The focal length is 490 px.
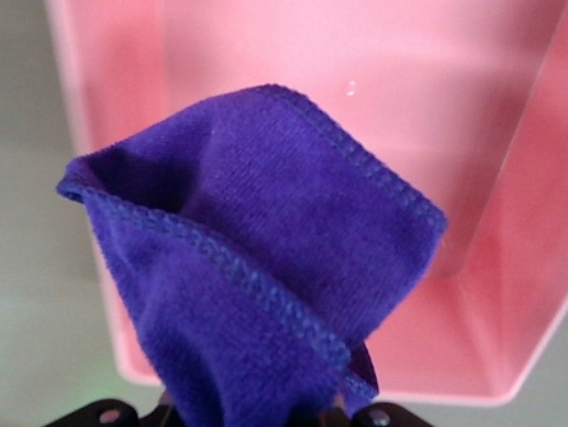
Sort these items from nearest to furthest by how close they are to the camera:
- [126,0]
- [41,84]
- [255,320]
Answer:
1. [255,320]
2. [126,0]
3. [41,84]

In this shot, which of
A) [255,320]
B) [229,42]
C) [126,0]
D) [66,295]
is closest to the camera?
[255,320]

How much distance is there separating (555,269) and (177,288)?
0.23 meters

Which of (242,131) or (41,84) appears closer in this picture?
(242,131)

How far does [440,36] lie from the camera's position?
0.27 meters

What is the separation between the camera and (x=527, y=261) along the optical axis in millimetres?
286

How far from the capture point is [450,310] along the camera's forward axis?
36.0 cm

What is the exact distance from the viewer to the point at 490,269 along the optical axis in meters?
0.33

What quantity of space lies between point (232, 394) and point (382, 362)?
239mm

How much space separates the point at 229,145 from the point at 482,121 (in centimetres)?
22.8

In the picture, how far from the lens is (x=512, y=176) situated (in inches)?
12.13

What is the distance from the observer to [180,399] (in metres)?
0.11

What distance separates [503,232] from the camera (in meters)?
0.32

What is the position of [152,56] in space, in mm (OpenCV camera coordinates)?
(-71, -85, 262)

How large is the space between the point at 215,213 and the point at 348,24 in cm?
18.7

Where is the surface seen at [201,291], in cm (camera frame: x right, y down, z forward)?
(-1.7, 1.6, 10.6)

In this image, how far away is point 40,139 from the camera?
0.31 m

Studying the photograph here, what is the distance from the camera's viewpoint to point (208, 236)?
0.11m

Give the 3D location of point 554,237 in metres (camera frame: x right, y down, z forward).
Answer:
(0.145, 0.013, 0.261)

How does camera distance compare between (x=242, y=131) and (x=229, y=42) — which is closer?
(x=242, y=131)

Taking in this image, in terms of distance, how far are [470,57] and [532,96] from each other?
4.8 cm

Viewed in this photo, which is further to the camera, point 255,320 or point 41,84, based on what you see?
point 41,84

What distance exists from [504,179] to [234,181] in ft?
0.83
